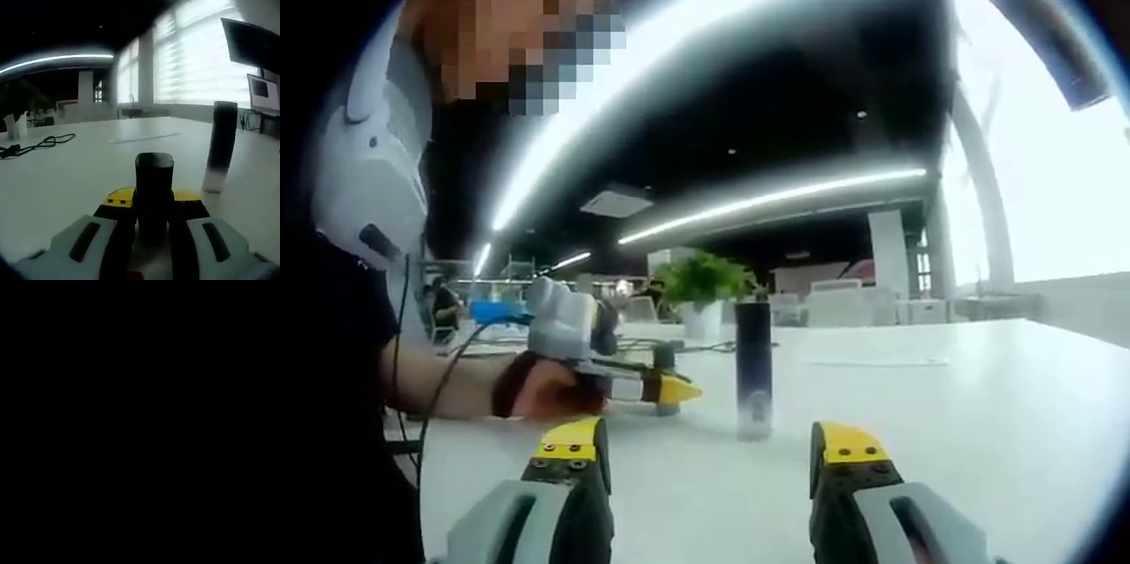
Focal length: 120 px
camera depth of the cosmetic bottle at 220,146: 12.6 cm
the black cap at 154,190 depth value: 8.3 cm
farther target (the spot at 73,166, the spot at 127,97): the spot at 127,97
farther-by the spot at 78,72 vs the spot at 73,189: 374.8 cm
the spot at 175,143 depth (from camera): 38.4 cm
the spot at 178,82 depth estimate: 156.7 cm
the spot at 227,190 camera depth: 14.2 cm
